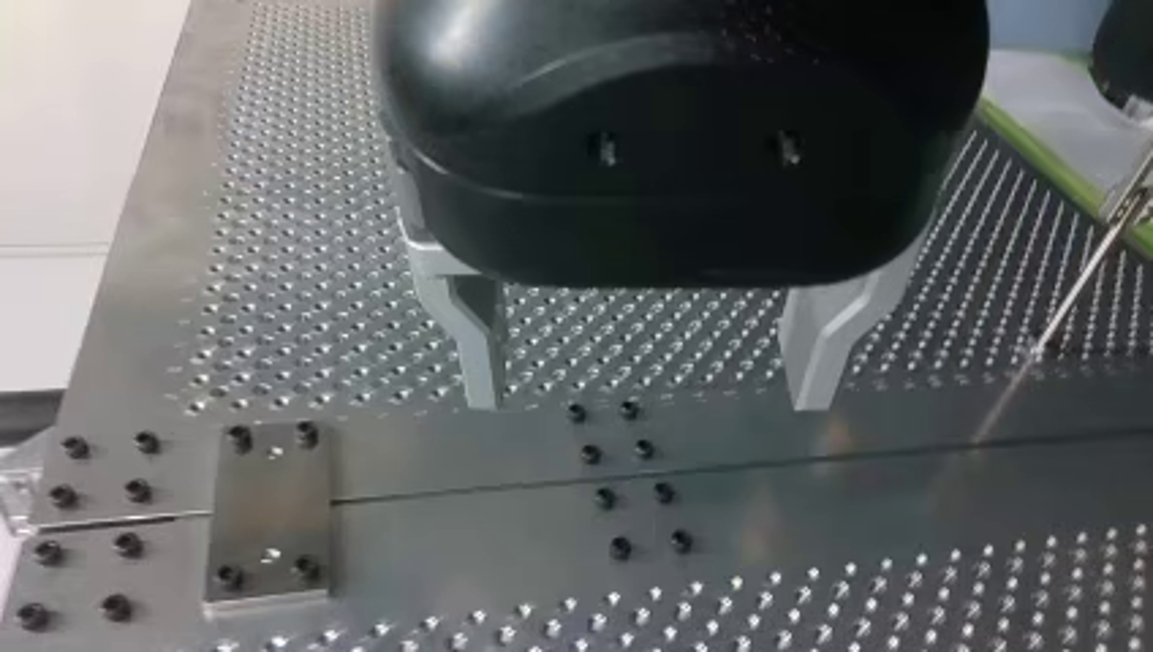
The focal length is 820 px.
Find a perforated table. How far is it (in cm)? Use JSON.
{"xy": [276, 205], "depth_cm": 56.8}
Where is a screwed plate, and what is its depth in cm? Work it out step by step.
Pixel: (270, 506)
Endpoints: (213, 510), (327, 514)
Span in pixels = sqrt((327 - 213)^2 + (514 - 510)^2) = 114 px
Real span: about 4.9 cm
Distance from the camera = focal length * real span / span in pixels = 820 * 4.9 / 114 = 35.2 cm
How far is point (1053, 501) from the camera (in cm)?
45.5
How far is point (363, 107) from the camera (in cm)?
70.2
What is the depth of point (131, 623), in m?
0.328
